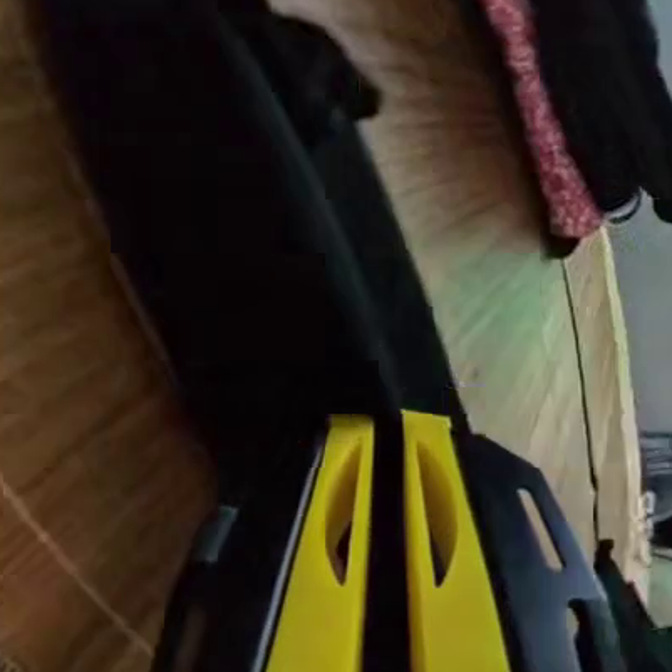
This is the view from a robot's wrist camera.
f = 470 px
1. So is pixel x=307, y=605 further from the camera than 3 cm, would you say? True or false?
True
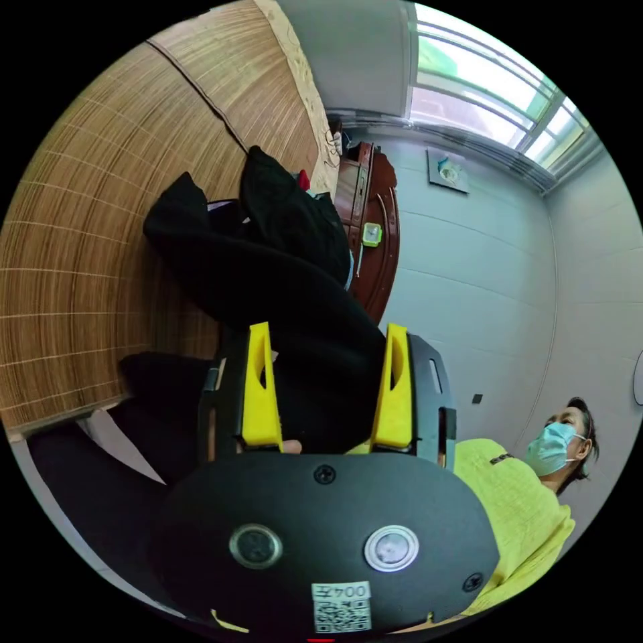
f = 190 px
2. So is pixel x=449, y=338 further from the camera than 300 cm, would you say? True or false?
False
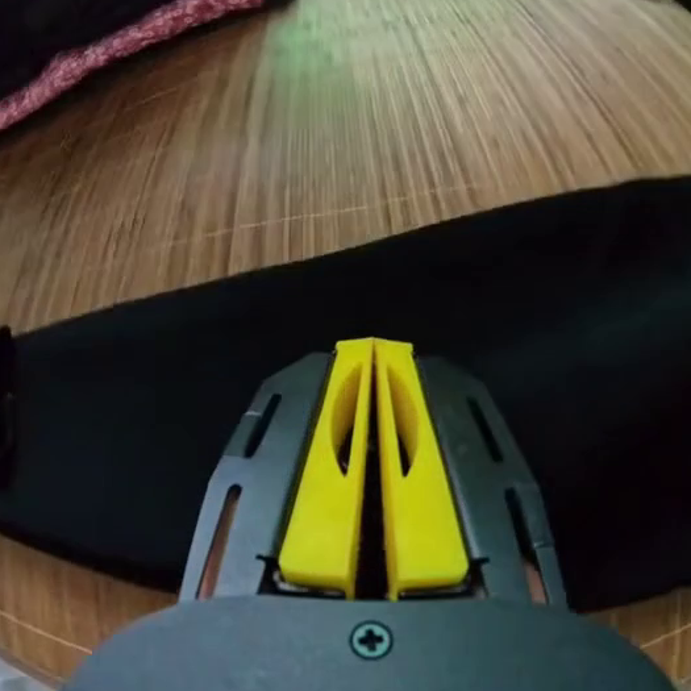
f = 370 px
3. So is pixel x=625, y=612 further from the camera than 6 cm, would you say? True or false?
True
